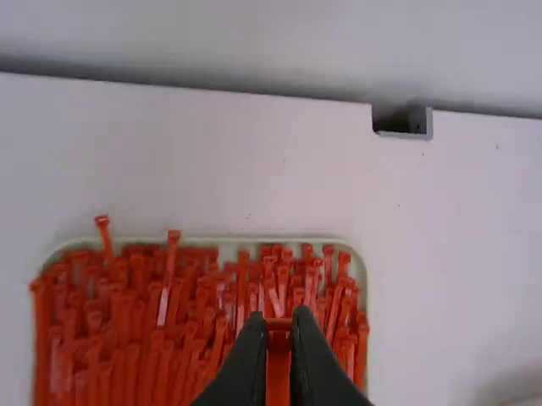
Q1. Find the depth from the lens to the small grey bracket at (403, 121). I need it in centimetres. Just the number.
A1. 35.8

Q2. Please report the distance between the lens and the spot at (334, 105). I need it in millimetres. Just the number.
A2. 316

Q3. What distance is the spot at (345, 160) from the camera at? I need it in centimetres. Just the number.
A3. 31.4

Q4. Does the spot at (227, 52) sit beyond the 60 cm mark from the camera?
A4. No.

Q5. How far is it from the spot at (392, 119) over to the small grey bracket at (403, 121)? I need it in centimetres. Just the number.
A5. 1.3

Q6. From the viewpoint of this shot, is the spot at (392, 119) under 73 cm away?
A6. Yes.

